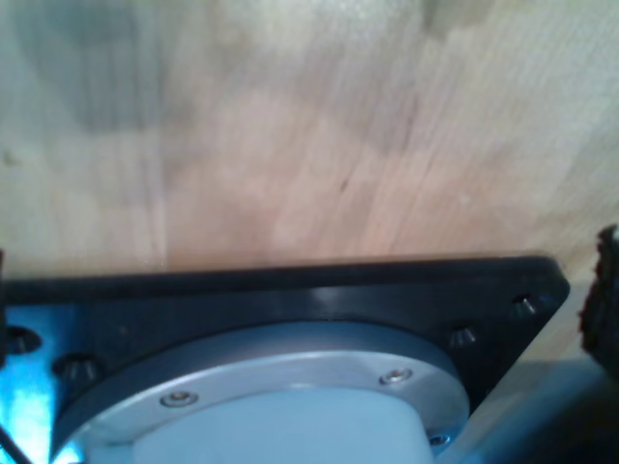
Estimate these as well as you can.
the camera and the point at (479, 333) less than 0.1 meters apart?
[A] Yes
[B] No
B
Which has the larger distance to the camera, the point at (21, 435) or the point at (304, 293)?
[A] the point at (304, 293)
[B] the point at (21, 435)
B
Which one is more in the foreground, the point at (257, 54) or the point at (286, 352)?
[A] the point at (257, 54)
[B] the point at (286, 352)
A
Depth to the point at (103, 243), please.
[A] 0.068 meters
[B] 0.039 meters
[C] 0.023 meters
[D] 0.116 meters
D
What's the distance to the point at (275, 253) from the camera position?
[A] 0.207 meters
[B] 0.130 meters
B
